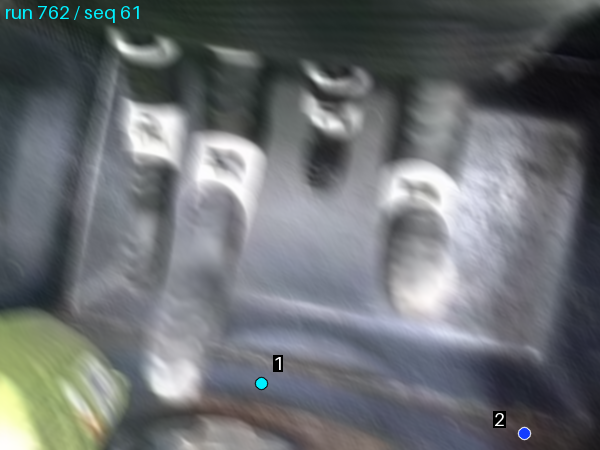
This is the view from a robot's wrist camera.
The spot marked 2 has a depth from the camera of 29 centimeters.
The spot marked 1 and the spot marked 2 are 13 centimeters apart.
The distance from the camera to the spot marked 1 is 31 centimeters.
